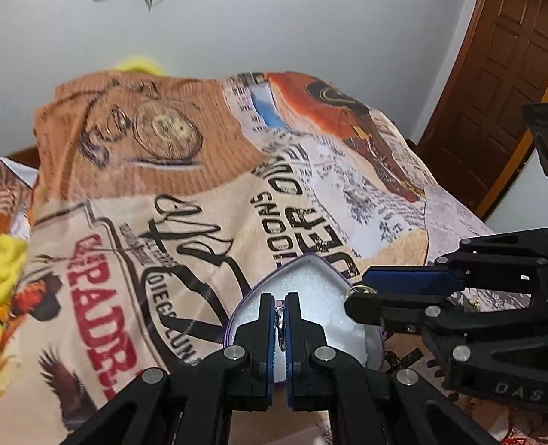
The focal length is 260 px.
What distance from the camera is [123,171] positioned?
317mm

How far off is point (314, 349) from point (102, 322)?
149 millimetres

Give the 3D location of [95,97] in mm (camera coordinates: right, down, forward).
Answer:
(-283, -201, 313)

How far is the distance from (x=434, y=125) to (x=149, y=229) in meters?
2.17

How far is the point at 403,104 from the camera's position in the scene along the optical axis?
66.14 inches

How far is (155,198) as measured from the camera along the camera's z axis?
32.6 cm

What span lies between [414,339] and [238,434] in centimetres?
13.7

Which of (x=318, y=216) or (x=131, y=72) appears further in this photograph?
(x=131, y=72)

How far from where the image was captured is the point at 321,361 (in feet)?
0.24

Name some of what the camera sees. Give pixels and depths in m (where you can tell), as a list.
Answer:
- brown door (508, 66)
- box (315, 280): 0.177 m

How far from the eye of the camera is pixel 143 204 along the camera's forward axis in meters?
0.31

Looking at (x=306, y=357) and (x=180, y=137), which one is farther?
(x=180, y=137)

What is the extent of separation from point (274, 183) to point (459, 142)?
1.94 meters

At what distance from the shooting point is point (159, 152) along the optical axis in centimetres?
36.8

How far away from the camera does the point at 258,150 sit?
441mm

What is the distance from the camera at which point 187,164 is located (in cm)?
39.2

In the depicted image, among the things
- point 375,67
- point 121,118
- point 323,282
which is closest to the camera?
point 323,282

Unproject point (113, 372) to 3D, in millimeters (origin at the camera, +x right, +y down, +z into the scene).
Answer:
(-106, 95, 127)
